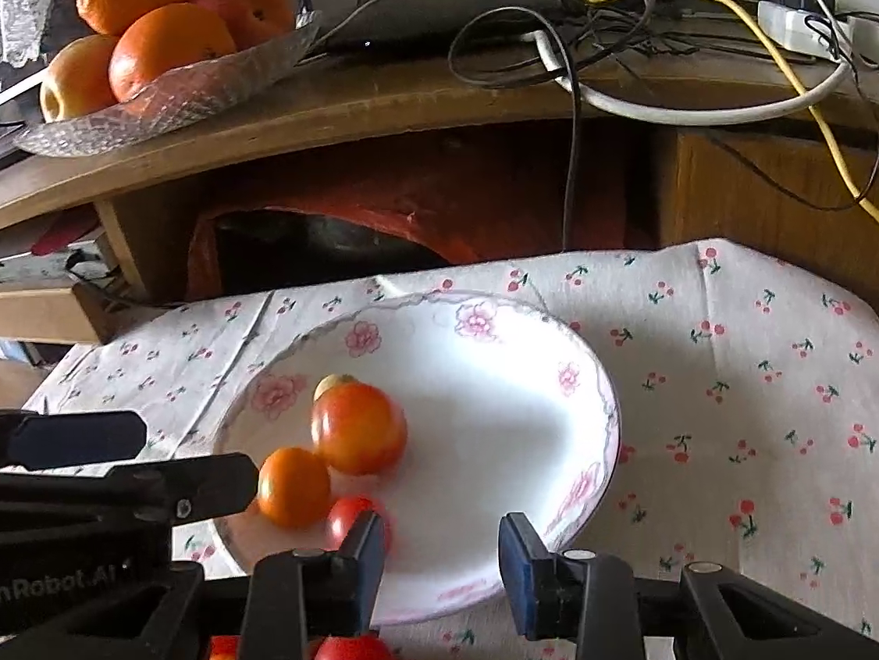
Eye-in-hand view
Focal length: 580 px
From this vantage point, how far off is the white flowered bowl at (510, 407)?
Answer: roughly 27.4 cm
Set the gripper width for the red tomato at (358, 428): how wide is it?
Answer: roughly 4.1 cm
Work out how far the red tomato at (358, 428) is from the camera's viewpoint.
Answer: roughly 24.0 cm
